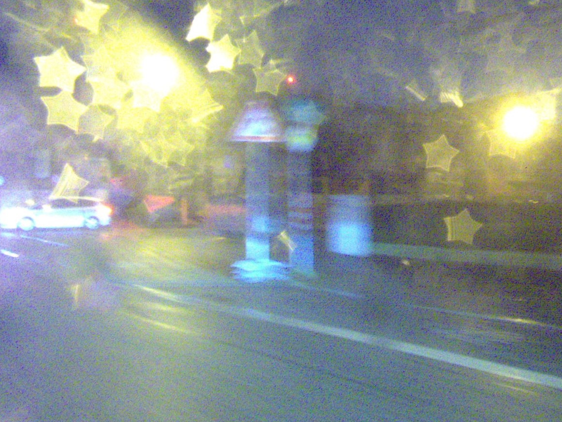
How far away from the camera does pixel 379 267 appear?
10.2 m

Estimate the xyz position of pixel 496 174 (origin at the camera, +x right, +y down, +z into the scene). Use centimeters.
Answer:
(2434, -403, 5316)

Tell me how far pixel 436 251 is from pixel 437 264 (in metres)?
0.42

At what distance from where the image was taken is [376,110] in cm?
2576

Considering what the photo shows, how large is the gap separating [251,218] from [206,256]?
4694 mm

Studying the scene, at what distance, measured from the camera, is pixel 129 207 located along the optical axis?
37.9m

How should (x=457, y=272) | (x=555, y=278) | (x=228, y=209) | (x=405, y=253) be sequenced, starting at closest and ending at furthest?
(x=555, y=278) < (x=457, y=272) < (x=405, y=253) < (x=228, y=209)

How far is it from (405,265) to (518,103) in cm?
5269

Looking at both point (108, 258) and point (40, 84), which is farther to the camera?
point (40, 84)

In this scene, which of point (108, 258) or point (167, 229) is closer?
point (108, 258)

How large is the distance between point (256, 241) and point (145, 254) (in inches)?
183

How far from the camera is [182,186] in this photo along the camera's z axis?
125 feet

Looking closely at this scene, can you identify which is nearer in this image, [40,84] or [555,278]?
[555,278]

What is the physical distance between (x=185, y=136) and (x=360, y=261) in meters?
29.0

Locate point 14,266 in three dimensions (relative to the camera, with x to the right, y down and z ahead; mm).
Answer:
(-5696, 1139, 10640)

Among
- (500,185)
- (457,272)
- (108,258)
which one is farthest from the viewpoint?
(500,185)

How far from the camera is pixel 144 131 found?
37.2 m

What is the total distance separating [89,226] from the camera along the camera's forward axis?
2414 cm

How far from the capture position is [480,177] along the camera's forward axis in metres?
53.3

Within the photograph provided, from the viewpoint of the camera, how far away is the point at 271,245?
49.0 feet

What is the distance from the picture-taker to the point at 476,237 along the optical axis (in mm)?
12538

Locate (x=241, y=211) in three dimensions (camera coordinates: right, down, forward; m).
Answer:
(-1.40, 0.00, 17.43)

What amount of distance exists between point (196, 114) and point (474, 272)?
30037 mm
